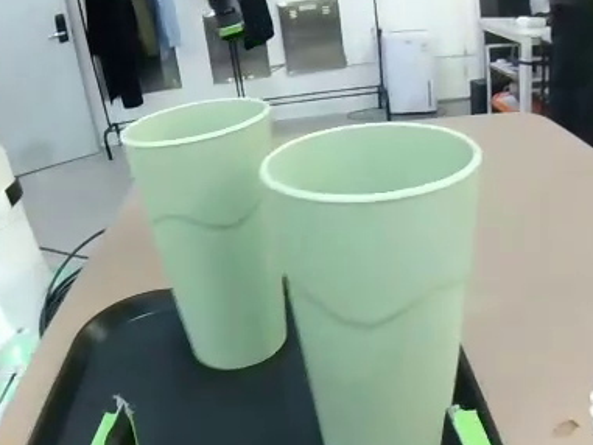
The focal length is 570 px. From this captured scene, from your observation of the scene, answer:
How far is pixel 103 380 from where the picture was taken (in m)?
0.356

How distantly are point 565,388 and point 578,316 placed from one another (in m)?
0.076

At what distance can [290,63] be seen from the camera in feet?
12.498

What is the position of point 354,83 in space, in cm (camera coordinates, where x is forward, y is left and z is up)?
(388.4, -40.5, 98.1)

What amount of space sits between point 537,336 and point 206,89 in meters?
3.751

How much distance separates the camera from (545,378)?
31.0 cm

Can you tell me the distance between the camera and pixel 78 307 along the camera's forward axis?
45.0cm

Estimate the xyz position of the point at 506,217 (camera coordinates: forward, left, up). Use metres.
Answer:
(0.505, -0.196, 0.007)

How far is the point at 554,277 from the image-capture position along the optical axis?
15.94 inches

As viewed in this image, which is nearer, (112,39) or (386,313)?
(386,313)

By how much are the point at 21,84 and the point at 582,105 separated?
3.591 metres

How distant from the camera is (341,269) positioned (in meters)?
0.199

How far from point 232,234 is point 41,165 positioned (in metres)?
4.136

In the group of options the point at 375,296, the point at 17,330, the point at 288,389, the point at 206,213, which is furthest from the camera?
the point at 17,330

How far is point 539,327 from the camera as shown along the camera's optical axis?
0.355 meters

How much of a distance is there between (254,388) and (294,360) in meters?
0.034

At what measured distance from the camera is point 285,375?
0.342 metres

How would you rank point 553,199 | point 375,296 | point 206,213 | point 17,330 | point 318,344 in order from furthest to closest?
point 17,330, point 553,199, point 206,213, point 318,344, point 375,296

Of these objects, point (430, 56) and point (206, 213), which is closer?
point (206, 213)

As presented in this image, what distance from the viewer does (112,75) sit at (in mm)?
3646

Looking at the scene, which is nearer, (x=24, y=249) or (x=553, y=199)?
(x=553, y=199)

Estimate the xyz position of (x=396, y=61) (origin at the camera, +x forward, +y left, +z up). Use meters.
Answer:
(3.710, -0.676, 1.101)

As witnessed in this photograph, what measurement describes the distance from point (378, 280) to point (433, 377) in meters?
0.063
